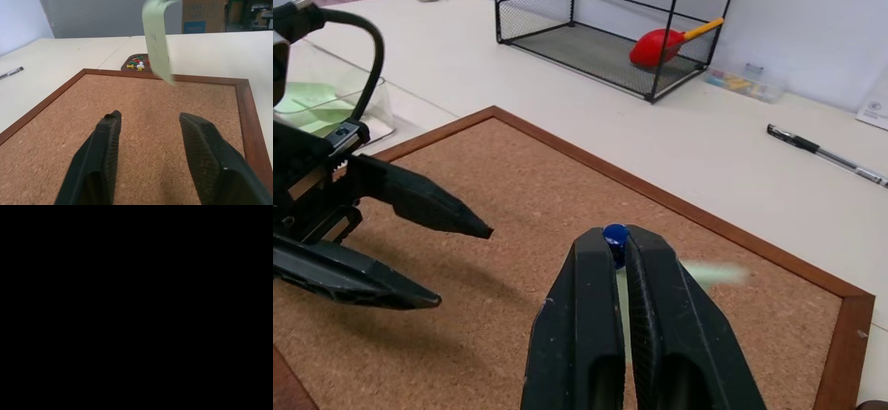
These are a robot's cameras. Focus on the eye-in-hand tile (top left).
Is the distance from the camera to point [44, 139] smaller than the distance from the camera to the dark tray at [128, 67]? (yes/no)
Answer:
yes
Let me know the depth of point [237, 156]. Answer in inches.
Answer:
2.6 inches.
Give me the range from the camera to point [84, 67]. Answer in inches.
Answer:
15.0 inches.
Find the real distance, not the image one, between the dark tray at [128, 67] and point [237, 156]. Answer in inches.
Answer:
About 11.3 inches.
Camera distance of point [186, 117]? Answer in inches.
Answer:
The camera is 3.9 inches from point [186, 117].
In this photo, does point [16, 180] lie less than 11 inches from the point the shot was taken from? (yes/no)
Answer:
yes
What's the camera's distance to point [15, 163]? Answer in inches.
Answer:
Somewhere near 6.9 inches.
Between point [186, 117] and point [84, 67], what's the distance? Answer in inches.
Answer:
Roughly 13.0 inches.
